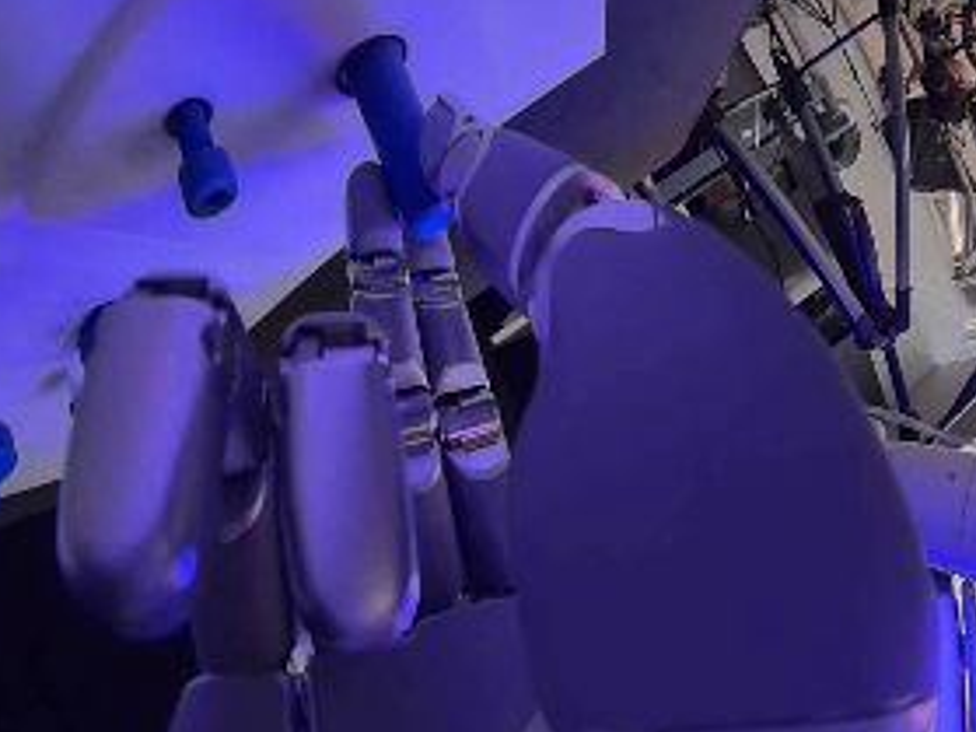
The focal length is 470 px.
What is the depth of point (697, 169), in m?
1.231
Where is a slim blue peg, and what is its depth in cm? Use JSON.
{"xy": [390, 124], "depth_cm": 11.3}
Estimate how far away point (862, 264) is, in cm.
55.7
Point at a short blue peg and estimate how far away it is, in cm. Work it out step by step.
Pixel: (197, 155)
Edges: (189, 100), (215, 217)
Span in pixels = sqrt((215 - 189)**2 + (217 - 100)**2) = 120 px
Actual span ~ 2.4 cm
Depth = focal length * actual span / span in pixels = 470 * 2.4 / 120 = 9.4 cm
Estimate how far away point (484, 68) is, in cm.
16.6
